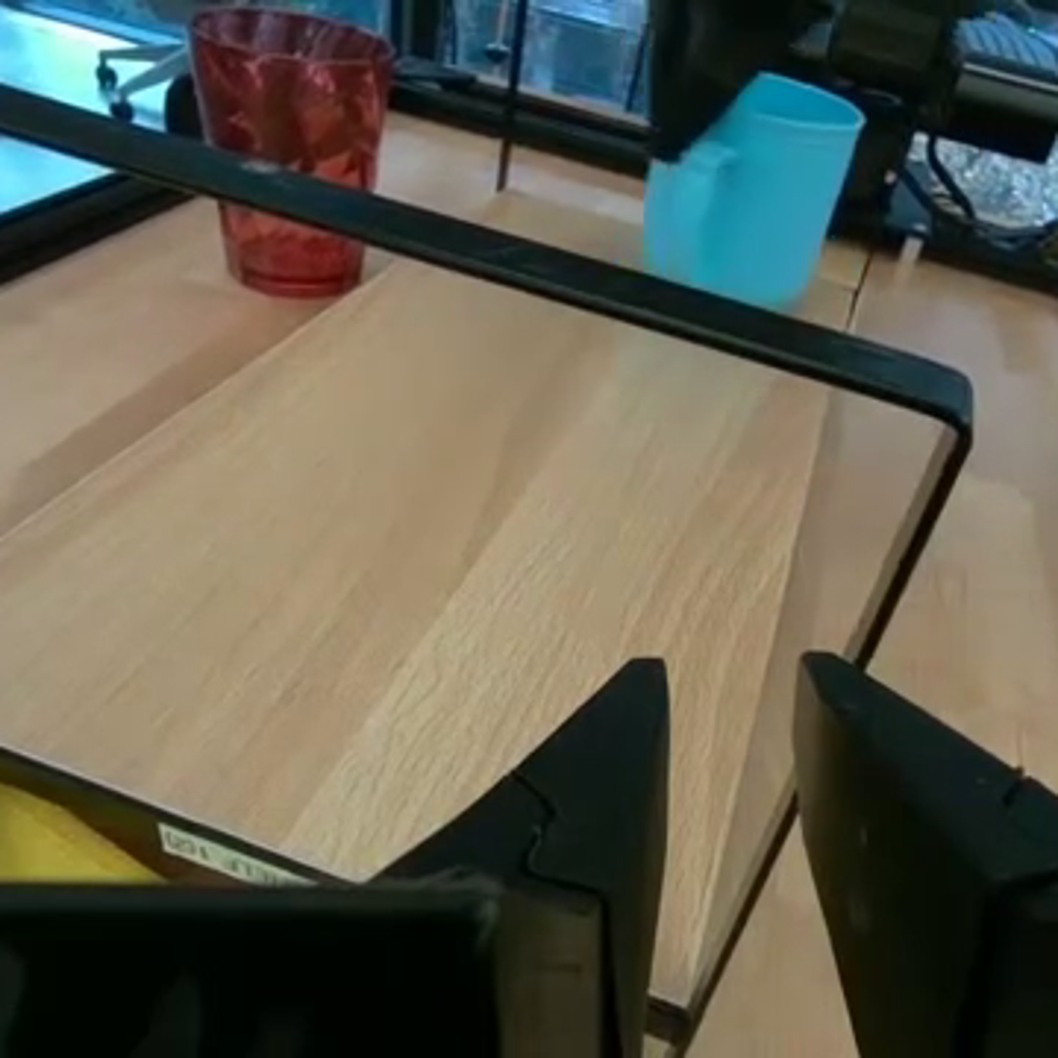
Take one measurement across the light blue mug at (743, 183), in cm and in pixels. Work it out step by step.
Real size ≈ 7.2 cm
Edges: (677, 162), (831, 212)
Apparent size = √((831 - 677)² + (212 - 162)²) = 162 px
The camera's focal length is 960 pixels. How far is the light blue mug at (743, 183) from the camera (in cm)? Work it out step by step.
Depth = focal length × real size / apparent size = 960 × 7.2 / 162 = 42.7 cm
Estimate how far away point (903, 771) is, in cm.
7.5
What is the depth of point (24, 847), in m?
0.193
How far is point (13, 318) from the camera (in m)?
0.402
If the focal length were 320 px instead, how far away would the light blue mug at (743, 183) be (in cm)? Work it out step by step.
Depth = focal length × real size / apparent size = 320 × 7.2 / 162 = 14.2 cm
